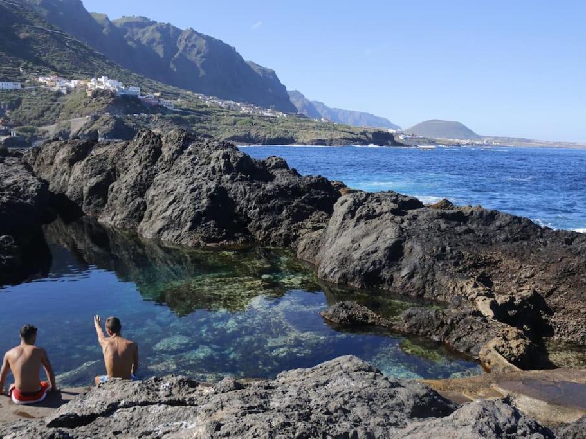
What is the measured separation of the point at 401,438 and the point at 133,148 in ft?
81.8

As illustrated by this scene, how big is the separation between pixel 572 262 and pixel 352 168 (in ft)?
171

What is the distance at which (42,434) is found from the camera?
14.1ft

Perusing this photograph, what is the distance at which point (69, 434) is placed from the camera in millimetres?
4404

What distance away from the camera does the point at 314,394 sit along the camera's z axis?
17.7 ft

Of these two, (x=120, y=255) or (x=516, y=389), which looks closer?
(x=516, y=389)

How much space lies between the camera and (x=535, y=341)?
11.4 m

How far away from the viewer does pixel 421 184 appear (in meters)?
48.4

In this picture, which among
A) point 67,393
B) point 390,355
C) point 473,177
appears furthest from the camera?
point 473,177

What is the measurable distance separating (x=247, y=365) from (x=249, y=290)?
4.67m

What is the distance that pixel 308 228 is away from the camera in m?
19.9

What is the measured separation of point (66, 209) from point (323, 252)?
17047mm

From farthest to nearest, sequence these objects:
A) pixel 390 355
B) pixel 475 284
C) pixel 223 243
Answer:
pixel 223 243, pixel 475 284, pixel 390 355

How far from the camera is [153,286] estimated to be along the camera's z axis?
47.9 feet

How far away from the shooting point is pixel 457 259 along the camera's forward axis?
14.1 m

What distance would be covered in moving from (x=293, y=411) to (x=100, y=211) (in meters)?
23.2

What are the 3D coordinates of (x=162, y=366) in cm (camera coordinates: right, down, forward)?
(-276, 310, 964)

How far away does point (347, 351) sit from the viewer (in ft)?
34.1

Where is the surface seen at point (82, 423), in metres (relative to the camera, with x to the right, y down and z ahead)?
(-2.31, 2.24, 5.00)

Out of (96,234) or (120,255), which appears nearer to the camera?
(120,255)

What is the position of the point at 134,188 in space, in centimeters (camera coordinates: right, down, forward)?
(-824, -164, 2373)

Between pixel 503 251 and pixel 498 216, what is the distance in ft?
5.32

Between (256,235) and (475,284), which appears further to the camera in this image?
(256,235)
